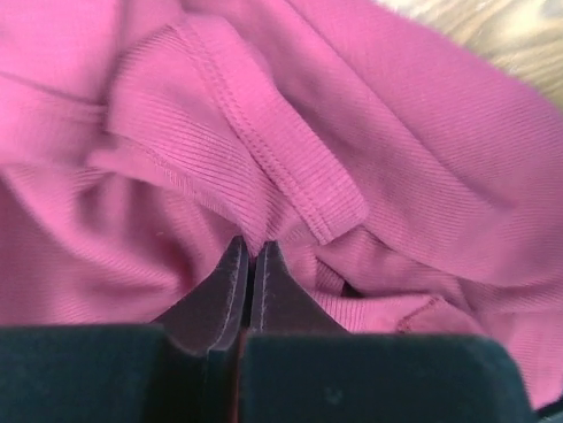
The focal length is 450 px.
Tell me the distance from the viewpoint to the point at [419, 291]. (Unit: m) 0.192
Estimate depth: the point at [15, 67]. (Unit: m) 0.121
Which object has the greater depth, the point at [24, 394] or the point at [380, 185]? point at [380, 185]
